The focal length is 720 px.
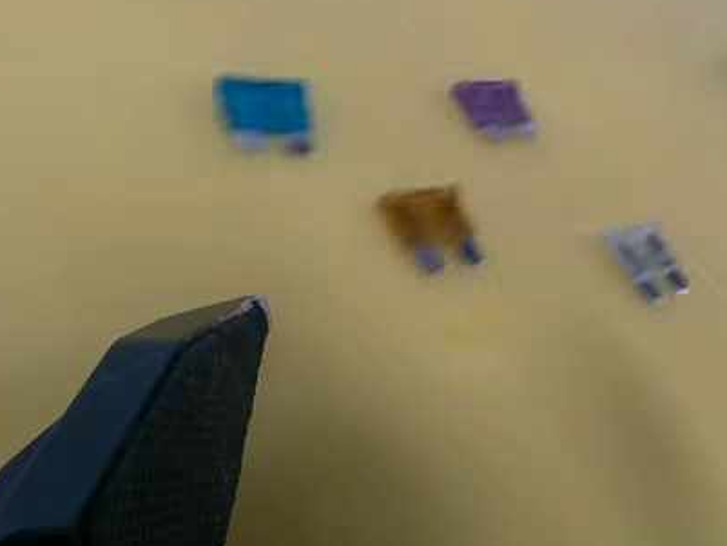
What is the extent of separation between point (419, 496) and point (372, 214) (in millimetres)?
63

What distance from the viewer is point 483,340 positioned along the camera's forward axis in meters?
0.143

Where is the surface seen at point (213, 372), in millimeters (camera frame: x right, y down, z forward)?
(-17, 11, 83)

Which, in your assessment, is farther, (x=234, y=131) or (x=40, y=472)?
(x=234, y=131)

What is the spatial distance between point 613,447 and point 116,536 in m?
0.097

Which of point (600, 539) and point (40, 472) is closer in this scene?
point (40, 472)

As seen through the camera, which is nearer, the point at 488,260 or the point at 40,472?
the point at 40,472

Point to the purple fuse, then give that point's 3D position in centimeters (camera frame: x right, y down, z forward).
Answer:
[494,107], at (3.5, -4.4, 18.6)

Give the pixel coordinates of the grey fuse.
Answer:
(646, 258)

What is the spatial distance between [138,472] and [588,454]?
0.295ft

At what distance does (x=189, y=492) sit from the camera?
7.5cm

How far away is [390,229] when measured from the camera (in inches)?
6.10

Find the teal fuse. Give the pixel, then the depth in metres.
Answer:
(265, 107), 0.160 metres

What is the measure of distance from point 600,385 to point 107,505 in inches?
4.16

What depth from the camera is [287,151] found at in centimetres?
16.1

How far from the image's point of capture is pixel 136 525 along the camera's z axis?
65mm

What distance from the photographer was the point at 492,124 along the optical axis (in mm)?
183

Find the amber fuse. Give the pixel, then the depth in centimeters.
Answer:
[428, 216], 15.4 centimeters

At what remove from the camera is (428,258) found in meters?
0.146

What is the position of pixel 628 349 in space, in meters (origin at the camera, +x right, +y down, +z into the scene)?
(0.057, 0.016, 0.149)

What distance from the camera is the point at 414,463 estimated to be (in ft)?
0.396
